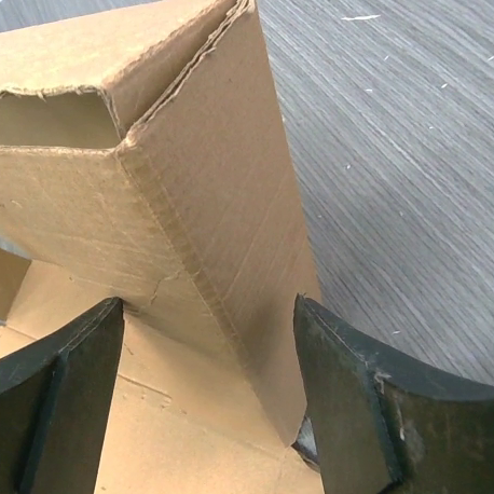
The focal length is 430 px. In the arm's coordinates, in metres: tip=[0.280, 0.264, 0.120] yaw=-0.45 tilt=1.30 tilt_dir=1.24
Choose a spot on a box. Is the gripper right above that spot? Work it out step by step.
Box: at (112, 140)
Spot straight below the gripper: (204, 303)
Gap right in the picture ≈ 0.018 m, after correcting for the viewing angle (in raw pixels, the point is left of the landing spot)
Gap up in the picture ≈ 0.008 m
Picture right, in the arm's axes = (cos(yaw), sin(yaw)) = (cos(-0.45), sin(-0.45)) = (0.900, -0.435)
Picture up, in the arm's axes = (-sin(yaw), cos(yaw)) = (0.435, 0.900)
Move = gap right × picture right + gap up × picture up = 0.018 × (0.900, -0.435) + 0.008 × (0.435, 0.900) = (0.020, -0.001) m
New position = tip + move = (0.280, 0.264) + (0.020, -0.001) = (0.300, 0.263) m
Length of the move = √(0.020² + (-0.001)²) = 0.02002 m
Lined up (within 0.02 m)? 0.02002 ≥ 0.02, so no
